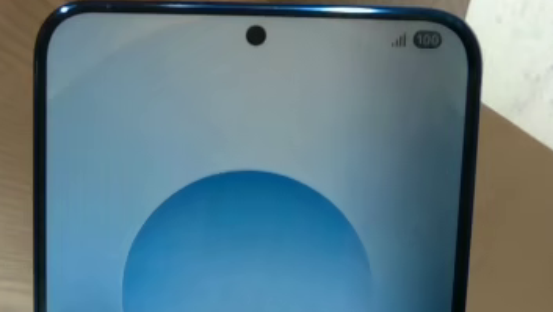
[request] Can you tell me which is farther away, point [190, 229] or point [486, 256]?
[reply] point [486, 256]
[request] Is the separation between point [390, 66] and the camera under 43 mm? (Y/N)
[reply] N.
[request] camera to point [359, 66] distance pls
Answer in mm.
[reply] 91
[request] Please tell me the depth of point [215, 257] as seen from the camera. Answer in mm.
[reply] 89
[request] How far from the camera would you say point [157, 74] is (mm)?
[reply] 89
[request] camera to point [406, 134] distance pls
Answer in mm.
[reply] 92
